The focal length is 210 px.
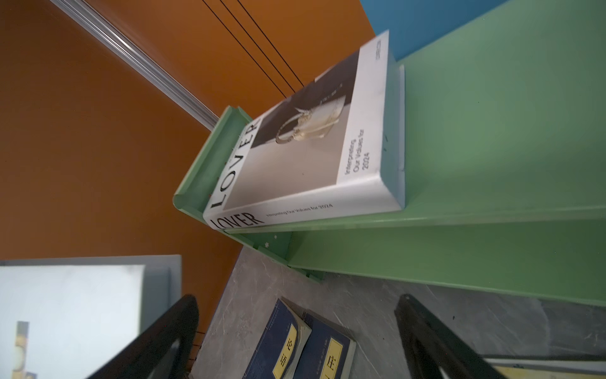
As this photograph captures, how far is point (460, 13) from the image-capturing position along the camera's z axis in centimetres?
34.7

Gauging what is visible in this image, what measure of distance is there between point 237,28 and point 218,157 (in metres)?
0.330

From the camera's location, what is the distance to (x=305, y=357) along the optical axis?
1.376 feet

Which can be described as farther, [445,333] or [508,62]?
[508,62]

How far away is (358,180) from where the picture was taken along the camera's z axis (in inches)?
5.64

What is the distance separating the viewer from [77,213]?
0.554m

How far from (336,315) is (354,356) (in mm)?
71

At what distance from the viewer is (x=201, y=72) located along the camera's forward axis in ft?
2.117

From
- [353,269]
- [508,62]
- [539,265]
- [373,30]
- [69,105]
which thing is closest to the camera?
[508,62]

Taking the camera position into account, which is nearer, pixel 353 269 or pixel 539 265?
pixel 539 265

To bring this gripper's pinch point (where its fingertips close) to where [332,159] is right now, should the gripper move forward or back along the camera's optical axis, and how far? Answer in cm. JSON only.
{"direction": "forward", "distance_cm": 7.7}

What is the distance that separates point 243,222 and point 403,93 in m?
0.223

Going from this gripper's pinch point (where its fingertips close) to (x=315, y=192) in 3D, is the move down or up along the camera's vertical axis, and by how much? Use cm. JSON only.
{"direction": "up", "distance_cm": 4.5}

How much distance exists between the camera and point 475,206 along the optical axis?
0.419ft

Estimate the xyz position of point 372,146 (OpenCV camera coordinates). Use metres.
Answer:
(0.054, -0.026, 0.151)

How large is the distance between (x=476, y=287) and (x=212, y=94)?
0.777 metres

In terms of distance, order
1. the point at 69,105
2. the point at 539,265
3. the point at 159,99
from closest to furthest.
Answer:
the point at 539,265 → the point at 69,105 → the point at 159,99

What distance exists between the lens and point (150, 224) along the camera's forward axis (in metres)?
0.659

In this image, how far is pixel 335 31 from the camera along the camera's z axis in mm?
432

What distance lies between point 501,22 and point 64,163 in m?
0.858

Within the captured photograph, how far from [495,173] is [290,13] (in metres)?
0.460

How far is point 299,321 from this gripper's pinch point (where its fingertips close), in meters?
0.420

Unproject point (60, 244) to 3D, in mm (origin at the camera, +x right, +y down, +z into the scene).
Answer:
(-589, 139, 529)

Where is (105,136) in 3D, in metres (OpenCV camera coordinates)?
(-0.544, -0.129, 0.604)

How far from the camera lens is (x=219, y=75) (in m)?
0.631

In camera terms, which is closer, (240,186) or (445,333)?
(445,333)

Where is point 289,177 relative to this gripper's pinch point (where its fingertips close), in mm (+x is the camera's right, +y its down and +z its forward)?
(-7, -58, 107)
